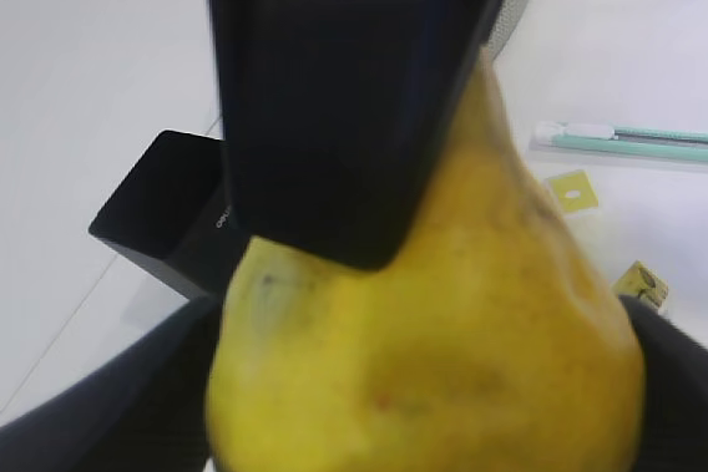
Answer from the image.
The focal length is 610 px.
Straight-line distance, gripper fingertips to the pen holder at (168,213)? About 24.4 centimeters.
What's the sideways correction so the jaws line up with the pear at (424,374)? Right: 0.1 centimeters.
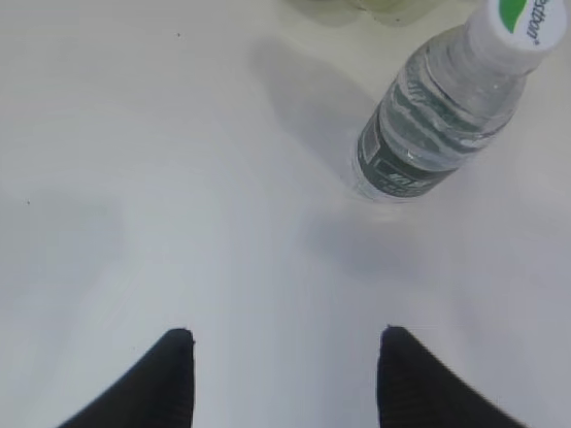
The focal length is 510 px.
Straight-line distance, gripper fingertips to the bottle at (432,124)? About 16.2 centimeters.
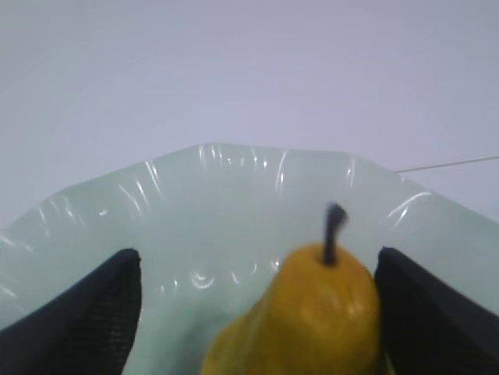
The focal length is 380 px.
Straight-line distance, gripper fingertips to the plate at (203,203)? About 7.5 centimeters.
